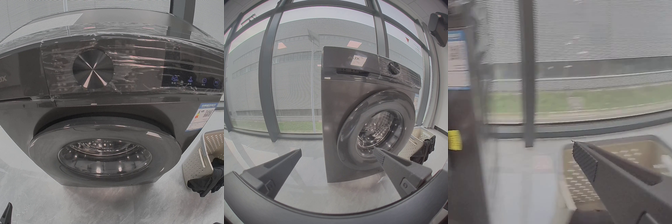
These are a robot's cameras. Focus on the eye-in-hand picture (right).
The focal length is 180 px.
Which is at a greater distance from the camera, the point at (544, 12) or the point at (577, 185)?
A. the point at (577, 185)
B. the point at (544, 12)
B.
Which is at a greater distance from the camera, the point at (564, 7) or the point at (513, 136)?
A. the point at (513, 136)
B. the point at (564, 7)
A.
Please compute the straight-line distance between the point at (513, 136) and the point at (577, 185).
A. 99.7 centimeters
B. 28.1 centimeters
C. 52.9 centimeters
C.
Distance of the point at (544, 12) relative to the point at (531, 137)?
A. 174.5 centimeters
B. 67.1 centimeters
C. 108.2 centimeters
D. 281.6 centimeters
B.
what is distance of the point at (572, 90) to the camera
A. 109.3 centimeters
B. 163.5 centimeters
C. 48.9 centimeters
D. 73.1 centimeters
A.
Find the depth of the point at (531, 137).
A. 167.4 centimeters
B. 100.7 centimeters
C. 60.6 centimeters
B.
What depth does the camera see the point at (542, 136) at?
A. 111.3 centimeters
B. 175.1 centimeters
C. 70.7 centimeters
A.
